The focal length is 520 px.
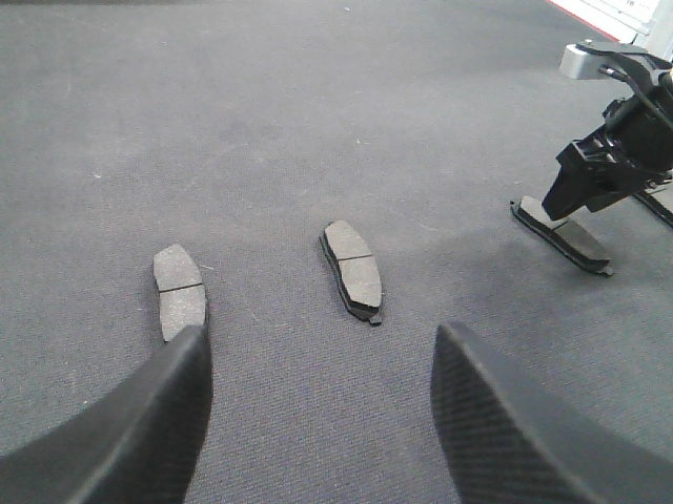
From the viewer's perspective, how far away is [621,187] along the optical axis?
415mm

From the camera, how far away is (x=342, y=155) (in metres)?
0.570

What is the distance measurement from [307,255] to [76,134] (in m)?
0.284

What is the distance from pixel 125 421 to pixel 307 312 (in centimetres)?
32.8

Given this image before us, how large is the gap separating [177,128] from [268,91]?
0.140m

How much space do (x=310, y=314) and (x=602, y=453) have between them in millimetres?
338

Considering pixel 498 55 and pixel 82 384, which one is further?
pixel 498 55

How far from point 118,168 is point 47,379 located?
22.9 cm

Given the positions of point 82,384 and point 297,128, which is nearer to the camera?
point 82,384

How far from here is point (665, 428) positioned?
0.372m

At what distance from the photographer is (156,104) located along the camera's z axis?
0.602 m

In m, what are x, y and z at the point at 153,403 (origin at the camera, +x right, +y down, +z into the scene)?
(-0.028, 0.029, 0.087)

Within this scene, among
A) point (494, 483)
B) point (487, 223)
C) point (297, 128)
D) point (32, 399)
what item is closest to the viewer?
point (494, 483)

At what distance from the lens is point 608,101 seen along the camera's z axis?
0.751m

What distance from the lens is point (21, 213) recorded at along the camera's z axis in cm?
44.7

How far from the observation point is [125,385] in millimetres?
92

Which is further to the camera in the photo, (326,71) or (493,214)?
(326,71)

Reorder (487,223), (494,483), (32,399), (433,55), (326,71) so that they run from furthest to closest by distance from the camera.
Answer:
1. (433,55)
2. (326,71)
3. (487,223)
4. (32,399)
5. (494,483)

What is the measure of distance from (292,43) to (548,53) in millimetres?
429

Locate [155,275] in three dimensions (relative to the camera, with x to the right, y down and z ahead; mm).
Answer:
(-128, 35, 398)

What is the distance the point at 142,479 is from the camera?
0.255 ft

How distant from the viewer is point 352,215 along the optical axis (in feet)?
1.632

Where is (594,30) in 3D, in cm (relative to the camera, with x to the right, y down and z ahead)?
(50.7, -37.1, 97.3)
